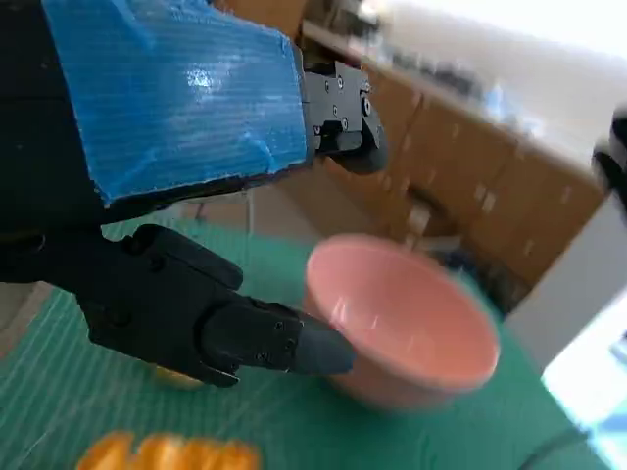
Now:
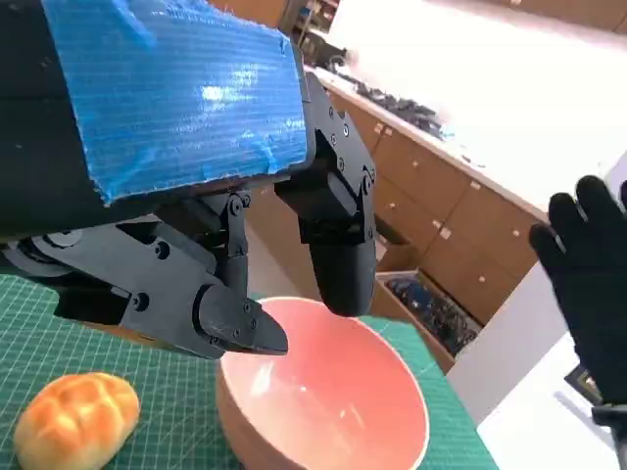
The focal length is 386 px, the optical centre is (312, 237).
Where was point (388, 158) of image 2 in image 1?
[427, 125]
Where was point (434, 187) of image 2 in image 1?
[476, 151]
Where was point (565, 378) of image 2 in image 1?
[623, 335]
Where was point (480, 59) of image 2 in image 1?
[523, 12]
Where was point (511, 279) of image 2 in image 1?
[562, 240]
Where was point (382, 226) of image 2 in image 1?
[423, 194]
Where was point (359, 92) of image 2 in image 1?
[393, 60]
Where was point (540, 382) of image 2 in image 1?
[598, 336]
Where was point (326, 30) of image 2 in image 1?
[359, 3]
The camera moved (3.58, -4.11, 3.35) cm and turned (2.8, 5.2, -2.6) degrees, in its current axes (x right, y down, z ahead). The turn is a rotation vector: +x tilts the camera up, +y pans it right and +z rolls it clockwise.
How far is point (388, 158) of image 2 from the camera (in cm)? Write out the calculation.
Match in image 1: (427, 125)
Lens distortion: small
Without the rotation = (427, 125) rotated by (-2.8, -5.2, 2.6) degrees = (393, 152)
Shift in y = 152 − 158 = -6 px, too small to triangulate
Estimated depth ≈ 215.9 cm
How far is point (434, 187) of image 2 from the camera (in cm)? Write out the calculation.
Match in image 1: (476, 151)
Lens distortion: small
Without the rotation = (476, 151) rotated by (-2.8, -5.2, 2.6) degrees = (438, 180)
Shift in y = 180 − 187 = -7 px, too small to triangulate
Estimated depth ≈ 192.9 cm
